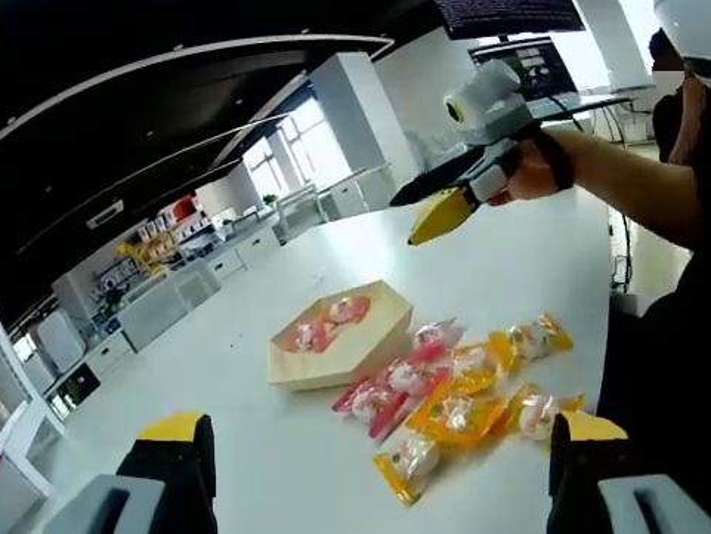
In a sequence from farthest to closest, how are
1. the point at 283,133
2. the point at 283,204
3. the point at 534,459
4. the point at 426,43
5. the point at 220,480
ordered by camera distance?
1. the point at 283,133
2. the point at 426,43
3. the point at 283,204
4. the point at 220,480
5. the point at 534,459

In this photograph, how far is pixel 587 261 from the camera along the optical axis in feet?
1.030

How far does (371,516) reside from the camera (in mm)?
172

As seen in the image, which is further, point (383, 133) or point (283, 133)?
point (283, 133)

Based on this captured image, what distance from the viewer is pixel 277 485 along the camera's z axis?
23.0 cm

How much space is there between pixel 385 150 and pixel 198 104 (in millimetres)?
2716

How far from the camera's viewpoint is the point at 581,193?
1.621 feet

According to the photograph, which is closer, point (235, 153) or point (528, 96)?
point (528, 96)

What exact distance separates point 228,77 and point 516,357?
427.1cm

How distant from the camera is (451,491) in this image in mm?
167

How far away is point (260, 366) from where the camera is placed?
1.500ft

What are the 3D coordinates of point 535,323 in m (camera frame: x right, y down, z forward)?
(0.165, 0.053, 0.251)

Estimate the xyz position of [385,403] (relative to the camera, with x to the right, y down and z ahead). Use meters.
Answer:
(0.024, 0.120, 0.256)

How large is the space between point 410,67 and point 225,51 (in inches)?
115.25

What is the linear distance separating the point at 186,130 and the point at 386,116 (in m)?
3.118

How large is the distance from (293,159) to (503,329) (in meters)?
5.759

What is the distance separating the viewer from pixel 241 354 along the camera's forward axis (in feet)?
1.719

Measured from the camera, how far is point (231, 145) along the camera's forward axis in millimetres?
5562

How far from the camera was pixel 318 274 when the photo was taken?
74.3cm

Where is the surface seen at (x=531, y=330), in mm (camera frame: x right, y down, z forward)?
(157, 58, 245)

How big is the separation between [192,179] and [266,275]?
604.0 centimetres

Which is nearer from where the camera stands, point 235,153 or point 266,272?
point 266,272

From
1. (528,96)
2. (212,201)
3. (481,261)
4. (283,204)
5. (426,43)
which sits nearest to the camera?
(481,261)
